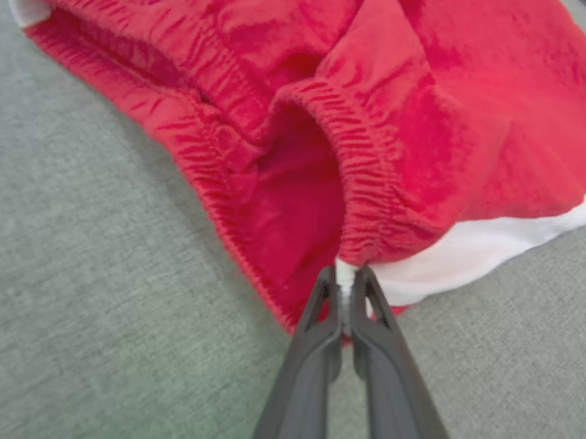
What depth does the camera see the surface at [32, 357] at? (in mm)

112

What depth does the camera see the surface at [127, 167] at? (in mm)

147

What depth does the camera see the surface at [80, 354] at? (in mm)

114

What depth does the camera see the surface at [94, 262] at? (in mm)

127

